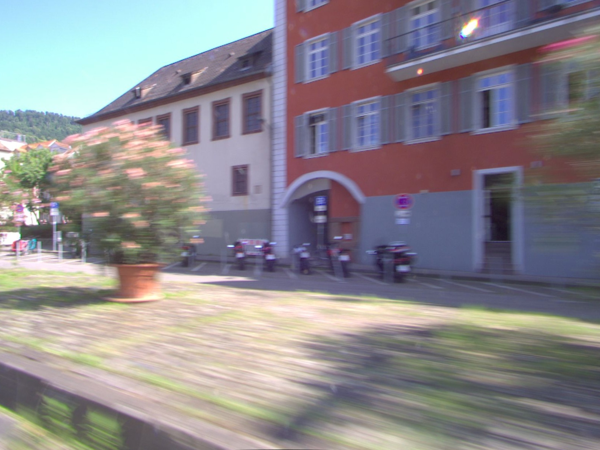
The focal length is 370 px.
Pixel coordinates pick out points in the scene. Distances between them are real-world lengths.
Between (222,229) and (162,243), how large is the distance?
15.9 meters

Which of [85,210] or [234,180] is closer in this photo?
[85,210]

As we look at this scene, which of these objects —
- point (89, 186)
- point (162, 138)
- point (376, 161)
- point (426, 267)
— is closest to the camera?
point (89, 186)

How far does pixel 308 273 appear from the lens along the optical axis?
14353 millimetres

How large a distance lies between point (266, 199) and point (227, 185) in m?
2.89

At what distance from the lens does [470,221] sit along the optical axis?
14.8 metres

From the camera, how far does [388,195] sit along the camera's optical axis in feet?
54.7

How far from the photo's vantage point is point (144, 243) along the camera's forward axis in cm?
592

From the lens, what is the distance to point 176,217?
18.7 feet

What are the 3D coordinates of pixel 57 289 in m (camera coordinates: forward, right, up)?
(6.51, -4.46, -1.14)

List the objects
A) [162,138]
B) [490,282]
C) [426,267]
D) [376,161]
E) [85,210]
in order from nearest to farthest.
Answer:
[85,210]
[162,138]
[490,282]
[426,267]
[376,161]

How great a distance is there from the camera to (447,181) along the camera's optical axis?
15.4 metres

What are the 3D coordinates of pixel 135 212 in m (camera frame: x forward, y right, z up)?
(5.33, -2.43, 0.18)

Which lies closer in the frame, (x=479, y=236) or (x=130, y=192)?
(x=130, y=192)

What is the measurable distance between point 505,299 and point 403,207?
5.34 metres

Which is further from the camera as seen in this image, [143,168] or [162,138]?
[162,138]

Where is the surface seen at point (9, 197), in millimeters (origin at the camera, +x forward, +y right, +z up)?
(9064, -7453, 695)

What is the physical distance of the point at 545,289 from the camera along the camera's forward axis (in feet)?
38.2

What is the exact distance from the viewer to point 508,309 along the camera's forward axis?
27.6 feet

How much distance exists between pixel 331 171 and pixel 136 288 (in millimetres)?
13802

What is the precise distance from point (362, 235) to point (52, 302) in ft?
45.1

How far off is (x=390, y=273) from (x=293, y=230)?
9.25 metres

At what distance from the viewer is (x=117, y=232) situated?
585 centimetres
